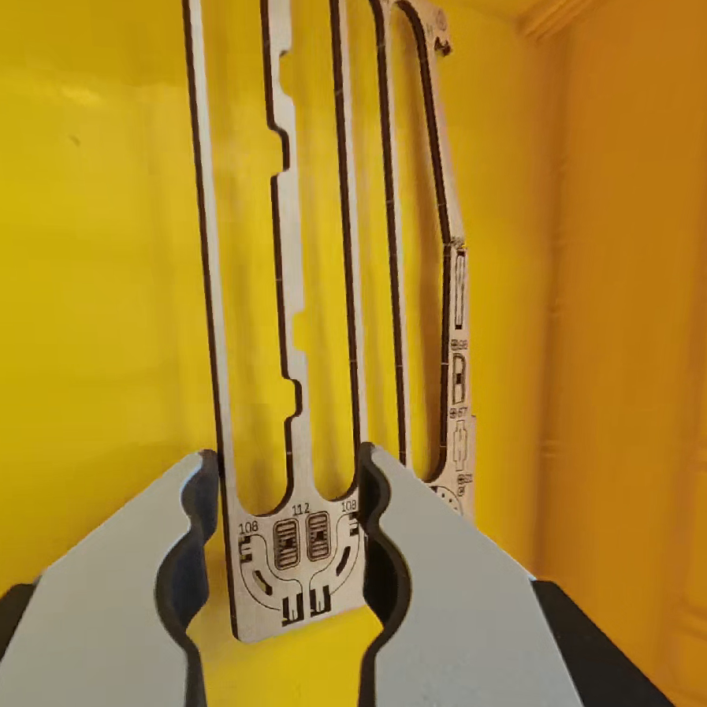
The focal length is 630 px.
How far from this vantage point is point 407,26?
21.3 centimetres

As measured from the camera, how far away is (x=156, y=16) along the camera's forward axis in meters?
0.178

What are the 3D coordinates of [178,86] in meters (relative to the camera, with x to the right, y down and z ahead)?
(-0.046, -0.064, 0.179)

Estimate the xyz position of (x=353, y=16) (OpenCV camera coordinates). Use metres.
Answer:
(-0.002, -0.088, 0.206)

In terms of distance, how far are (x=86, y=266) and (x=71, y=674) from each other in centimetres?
11.5

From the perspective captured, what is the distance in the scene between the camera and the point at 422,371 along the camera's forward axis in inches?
8.11

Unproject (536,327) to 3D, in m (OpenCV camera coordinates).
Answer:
(0.060, -0.005, 0.230)

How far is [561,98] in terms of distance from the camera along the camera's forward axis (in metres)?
0.238

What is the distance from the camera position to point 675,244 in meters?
0.198

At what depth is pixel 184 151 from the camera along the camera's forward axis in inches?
7.00

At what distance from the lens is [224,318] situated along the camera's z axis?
17.8 cm

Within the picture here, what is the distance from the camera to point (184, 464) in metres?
0.120

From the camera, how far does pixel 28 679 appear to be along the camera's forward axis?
0.221 feet
